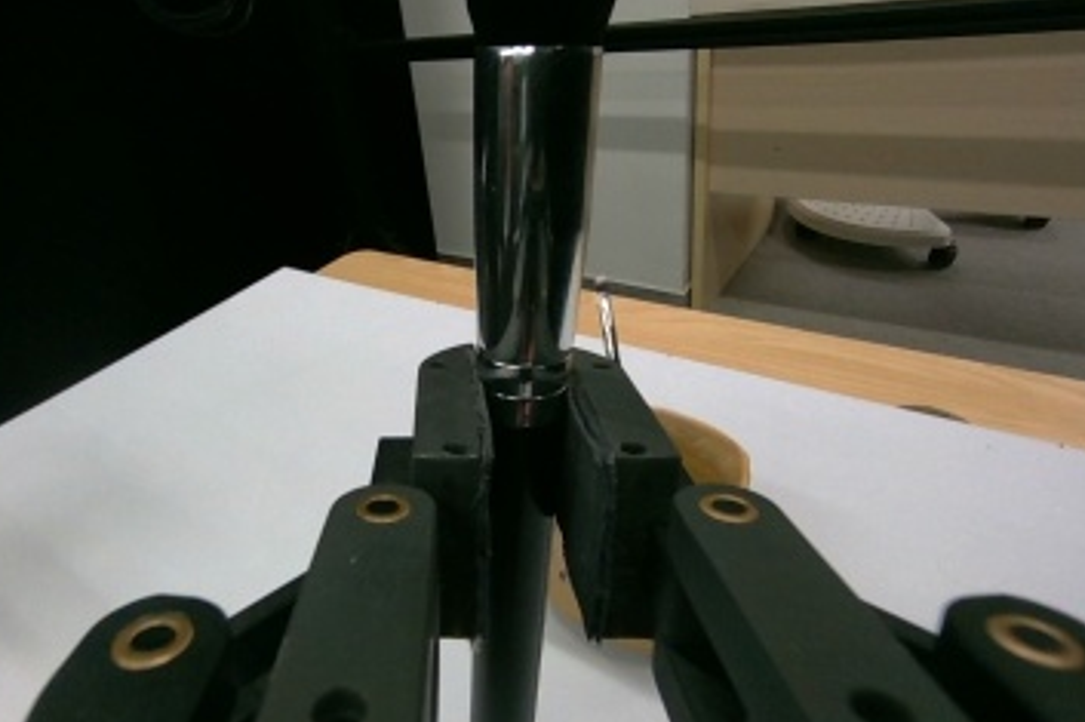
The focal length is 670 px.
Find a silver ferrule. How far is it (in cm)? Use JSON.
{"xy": [536, 81], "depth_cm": 7.0}
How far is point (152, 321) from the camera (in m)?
1.267
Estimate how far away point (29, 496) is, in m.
0.422
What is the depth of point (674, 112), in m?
1.378
